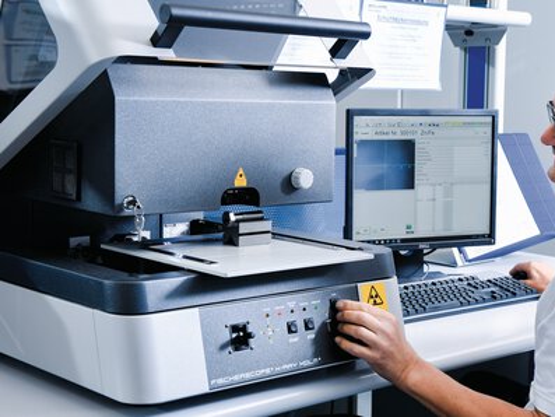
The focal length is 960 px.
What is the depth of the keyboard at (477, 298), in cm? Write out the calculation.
Opposite edges: (402, 313), (535, 291)
Real span ≈ 24.7 cm
Span in pixels = √((535 - 402)² + (313 - 291)²) = 135 px
Distance = focal length · real span / span in pixels = 960 · 24.7 / 135 = 175.6 cm
